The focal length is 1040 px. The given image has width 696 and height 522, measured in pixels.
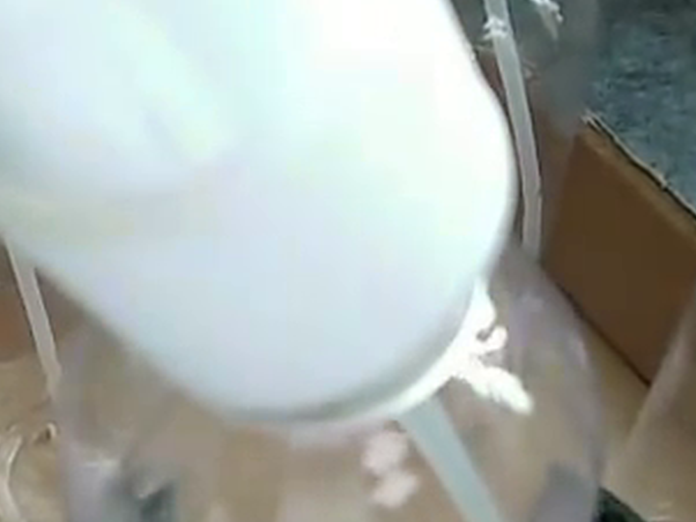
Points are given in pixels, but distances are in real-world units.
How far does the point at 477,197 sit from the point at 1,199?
0.032m

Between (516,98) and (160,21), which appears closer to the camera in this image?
(160,21)

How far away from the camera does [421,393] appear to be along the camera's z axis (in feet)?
0.269

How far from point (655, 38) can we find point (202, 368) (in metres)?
0.264

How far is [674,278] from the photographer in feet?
0.687

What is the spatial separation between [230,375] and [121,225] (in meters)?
0.016

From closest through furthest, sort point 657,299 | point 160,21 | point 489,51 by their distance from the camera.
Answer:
point 160,21 < point 489,51 < point 657,299

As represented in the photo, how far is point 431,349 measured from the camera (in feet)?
0.258

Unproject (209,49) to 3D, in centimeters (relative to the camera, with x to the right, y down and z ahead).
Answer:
(-0.8, -1.2, 6.1)

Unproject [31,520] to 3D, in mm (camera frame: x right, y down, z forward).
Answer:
(-63, 52, 200)

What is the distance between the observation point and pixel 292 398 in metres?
0.078

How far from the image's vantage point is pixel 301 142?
6.6 cm

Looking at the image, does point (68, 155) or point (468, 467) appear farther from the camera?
point (468, 467)

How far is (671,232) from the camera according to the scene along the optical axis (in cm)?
20.7

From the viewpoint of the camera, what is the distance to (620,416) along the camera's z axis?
221 millimetres

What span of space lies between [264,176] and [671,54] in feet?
0.862

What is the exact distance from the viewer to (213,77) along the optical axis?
6.2 centimetres

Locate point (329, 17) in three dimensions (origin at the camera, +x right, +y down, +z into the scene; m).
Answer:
(-0.001, -0.015, 0.064)

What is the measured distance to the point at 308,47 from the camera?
0.209ft

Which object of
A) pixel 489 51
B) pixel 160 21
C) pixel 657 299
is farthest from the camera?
pixel 657 299

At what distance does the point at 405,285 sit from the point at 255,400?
0.58 inches

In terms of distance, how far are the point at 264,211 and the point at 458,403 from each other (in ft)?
0.090

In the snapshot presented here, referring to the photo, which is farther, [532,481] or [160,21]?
[532,481]
